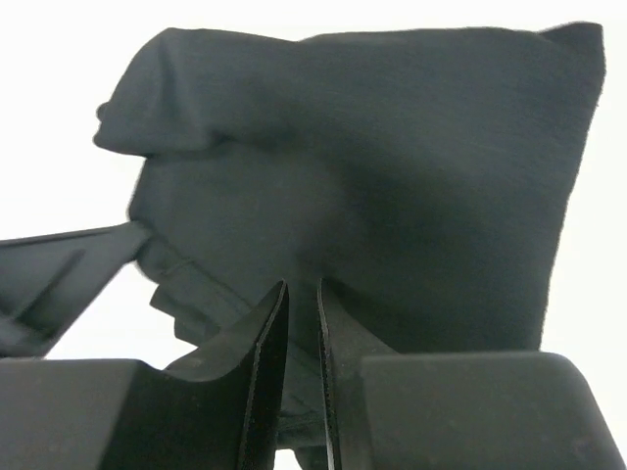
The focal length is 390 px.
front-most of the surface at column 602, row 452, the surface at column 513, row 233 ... the surface at column 602, row 452
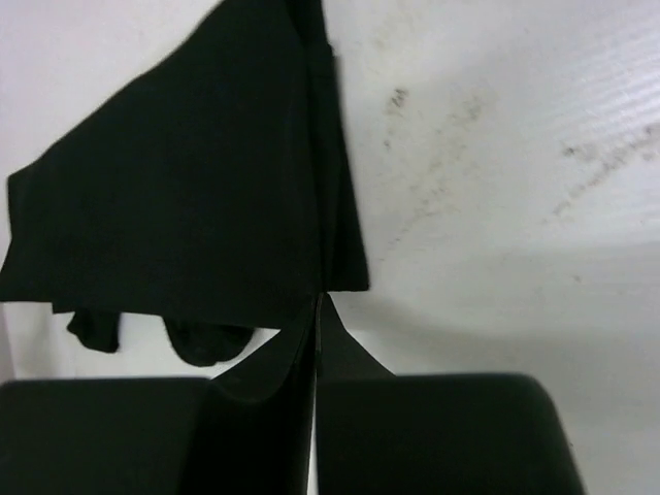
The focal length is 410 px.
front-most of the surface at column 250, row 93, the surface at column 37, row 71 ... the surface at column 250, row 93
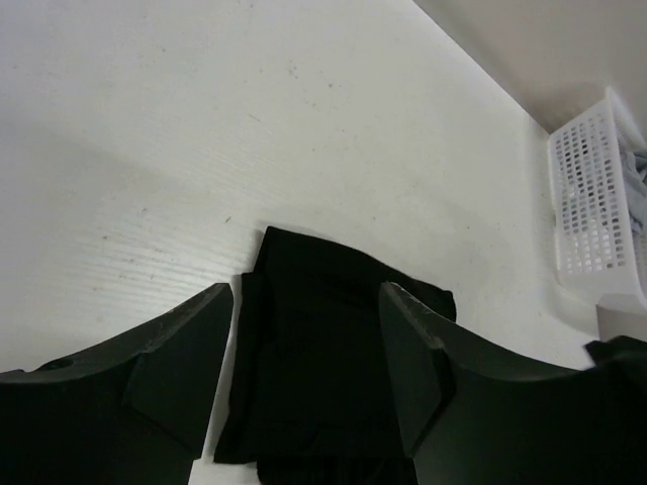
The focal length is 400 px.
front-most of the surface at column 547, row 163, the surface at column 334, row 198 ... the surface at column 334, row 198
